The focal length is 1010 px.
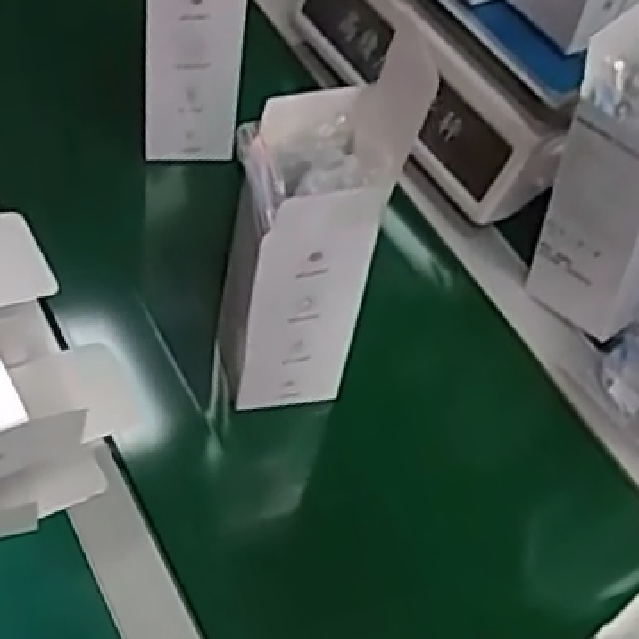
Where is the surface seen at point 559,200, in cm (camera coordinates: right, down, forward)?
(15.5, -7.5, 72.3)

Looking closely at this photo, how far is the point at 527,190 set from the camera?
784 mm

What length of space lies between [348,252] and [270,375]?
0.109 metres

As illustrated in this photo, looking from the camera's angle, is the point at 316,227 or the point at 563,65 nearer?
the point at 316,227

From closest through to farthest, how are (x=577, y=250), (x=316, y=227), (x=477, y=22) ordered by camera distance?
1. (x=316, y=227)
2. (x=577, y=250)
3. (x=477, y=22)

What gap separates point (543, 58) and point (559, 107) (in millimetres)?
63

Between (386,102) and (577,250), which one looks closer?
(386,102)

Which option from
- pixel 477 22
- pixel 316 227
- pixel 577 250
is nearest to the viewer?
pixel 316 227

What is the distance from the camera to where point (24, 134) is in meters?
1.677

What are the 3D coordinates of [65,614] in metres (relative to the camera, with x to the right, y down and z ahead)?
(-0.151, 0.176, 0.575)

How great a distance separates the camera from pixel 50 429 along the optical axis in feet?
1.678

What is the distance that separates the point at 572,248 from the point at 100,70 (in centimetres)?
106.5

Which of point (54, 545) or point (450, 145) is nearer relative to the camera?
point (54, 545)

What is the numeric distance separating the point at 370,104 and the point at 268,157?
2.42 inches

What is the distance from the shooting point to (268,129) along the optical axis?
1.916ft

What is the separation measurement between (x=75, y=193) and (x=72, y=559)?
3.855ft

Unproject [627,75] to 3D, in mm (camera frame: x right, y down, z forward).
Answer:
(180, -142, 671)

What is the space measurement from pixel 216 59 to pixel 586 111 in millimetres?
257

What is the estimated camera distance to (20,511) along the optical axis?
1.896ft

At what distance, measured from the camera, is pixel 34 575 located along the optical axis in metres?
0.582

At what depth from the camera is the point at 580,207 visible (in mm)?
713

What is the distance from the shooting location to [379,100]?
57.6 cm

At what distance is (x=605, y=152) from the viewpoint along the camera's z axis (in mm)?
681
